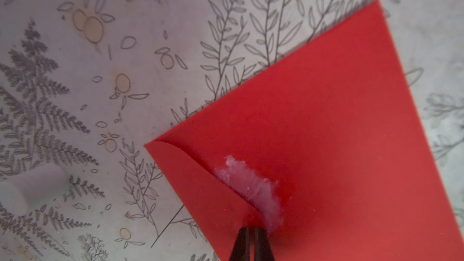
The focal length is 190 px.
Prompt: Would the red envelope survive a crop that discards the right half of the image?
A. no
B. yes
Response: A

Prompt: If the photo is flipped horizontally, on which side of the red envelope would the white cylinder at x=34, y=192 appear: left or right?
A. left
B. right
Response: B

